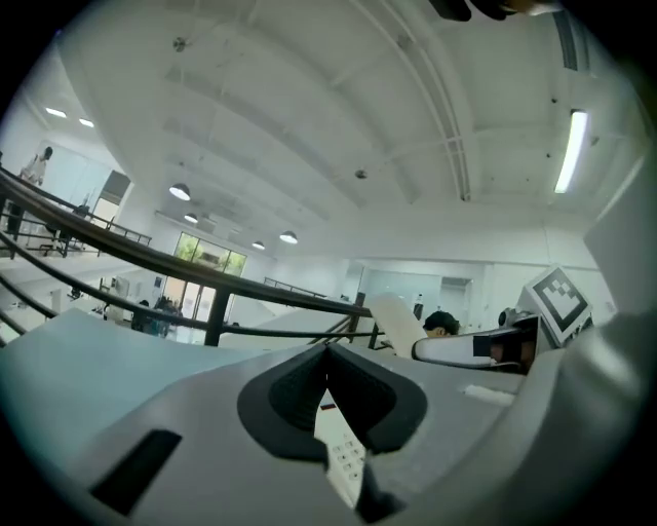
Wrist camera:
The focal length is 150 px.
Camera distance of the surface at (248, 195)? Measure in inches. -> The surface at (248, 195) sits about 179 inches away.
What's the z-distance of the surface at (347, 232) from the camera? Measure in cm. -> Close to 437 centimeters.
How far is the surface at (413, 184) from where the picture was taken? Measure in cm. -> Approximately 292 centimeters.
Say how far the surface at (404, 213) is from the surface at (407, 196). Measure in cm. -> Just about 40 centimeters.
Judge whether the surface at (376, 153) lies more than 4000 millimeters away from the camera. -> no
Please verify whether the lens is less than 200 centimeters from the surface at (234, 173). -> no
